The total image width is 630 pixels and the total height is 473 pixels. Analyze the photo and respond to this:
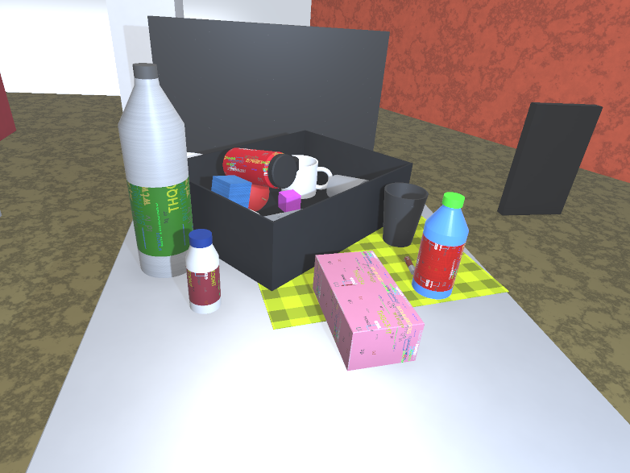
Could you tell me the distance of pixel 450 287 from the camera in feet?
2.185

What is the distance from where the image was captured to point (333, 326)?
57.2 cm

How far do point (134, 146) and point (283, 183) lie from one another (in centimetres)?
25.2

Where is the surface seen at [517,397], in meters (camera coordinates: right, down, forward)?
(0.244, 0.194, 0.509)

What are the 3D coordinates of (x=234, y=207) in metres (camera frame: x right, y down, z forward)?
(-0.124, -0.045, 0.649)

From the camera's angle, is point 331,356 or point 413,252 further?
point 413,252

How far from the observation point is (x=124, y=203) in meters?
2.444

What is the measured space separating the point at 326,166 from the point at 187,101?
0.490 m

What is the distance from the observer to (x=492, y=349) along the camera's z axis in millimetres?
579

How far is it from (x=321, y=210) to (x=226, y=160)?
9.11 inches

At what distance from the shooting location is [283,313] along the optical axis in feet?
2.013

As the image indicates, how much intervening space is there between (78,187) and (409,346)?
2.629 m

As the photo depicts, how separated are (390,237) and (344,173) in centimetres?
25.6

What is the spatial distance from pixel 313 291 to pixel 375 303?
14.4cm

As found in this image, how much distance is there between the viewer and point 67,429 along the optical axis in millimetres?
433

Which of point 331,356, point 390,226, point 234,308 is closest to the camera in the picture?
point 331,356

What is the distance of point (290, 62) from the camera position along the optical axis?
1.210 metres

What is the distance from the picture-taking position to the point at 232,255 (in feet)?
2.288

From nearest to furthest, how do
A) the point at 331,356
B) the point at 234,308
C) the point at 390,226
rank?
the point at 331,356, the point at 234,308, the point at 390,226

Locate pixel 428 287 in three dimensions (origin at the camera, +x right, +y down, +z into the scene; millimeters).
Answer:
(178, 80, 662)

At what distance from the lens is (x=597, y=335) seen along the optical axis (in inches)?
66.99

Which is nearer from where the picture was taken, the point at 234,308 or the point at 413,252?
the point at 234,308
